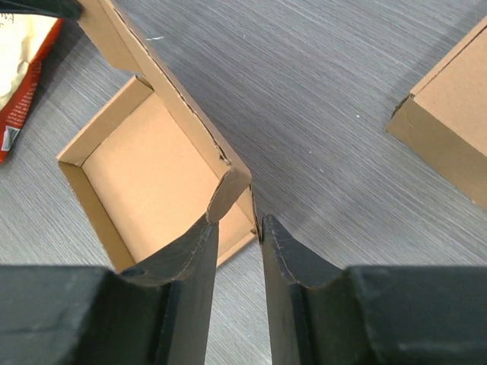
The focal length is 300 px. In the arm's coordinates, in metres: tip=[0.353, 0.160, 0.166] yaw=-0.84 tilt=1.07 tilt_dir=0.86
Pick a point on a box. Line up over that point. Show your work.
Box: at (149, 166)
Where the gripper would land: (275, 228)
Error right in the image: about -0.135 m
Error up in the image: about 0.064 m
Image right, in the arm's axes = (cos(yaw), sin(yaw)) = (cos(-0.84), sin(-0.84)) = (0.667, -0.745)
Image up, in the arm's axes = (-sin(yaw), cos(yaw)) = (0.745, 0.667)
Move = error right * image right + error up * image up = -0.135 * (0.667, -0.745) + 0.064 * (0.745, 0.667) = (-0.042, 0.143) m
New position = tip + move = (0.353, 0.160) + (-0.042, 0.143) = (0.311, 0.303) m
Length of the move = sqrt((-0.042)^2 + 0.143^2) = 0.149 m
Lined up before moving (within 0.02 m)? 0.149 >= 0.02, so no
